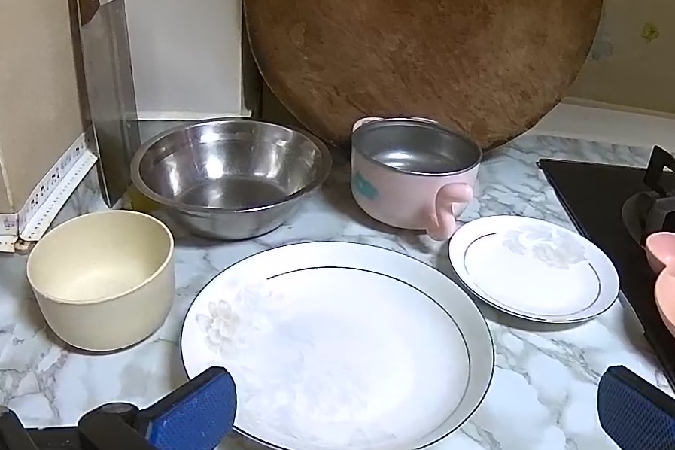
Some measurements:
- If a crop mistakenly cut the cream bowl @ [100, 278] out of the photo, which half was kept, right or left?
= right
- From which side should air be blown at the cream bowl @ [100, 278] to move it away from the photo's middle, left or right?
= right
